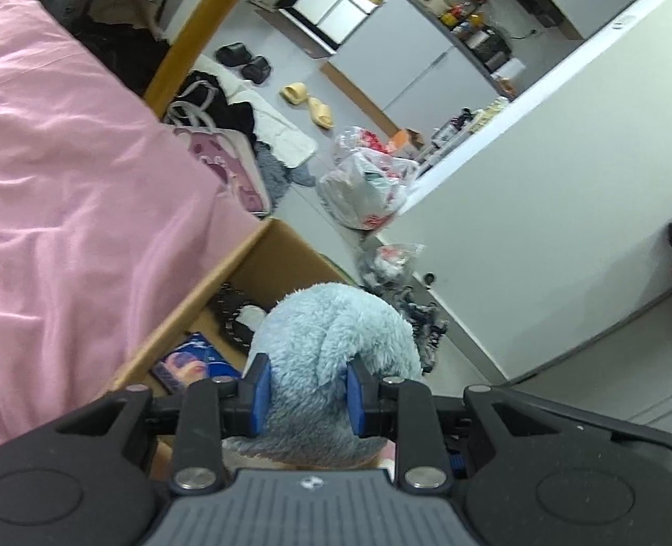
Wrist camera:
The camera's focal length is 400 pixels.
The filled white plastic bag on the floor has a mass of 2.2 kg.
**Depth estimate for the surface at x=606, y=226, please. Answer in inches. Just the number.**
42.7

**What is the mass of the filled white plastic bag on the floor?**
The filled white plastic bag has a mass of 2.2 kg.

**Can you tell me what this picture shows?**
A gripper holds a fluffy light blue item over an open cardboard box beside a pink-covered bed, with slippers and bags on the floor behind.

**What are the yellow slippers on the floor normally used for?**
Wearing on the feet

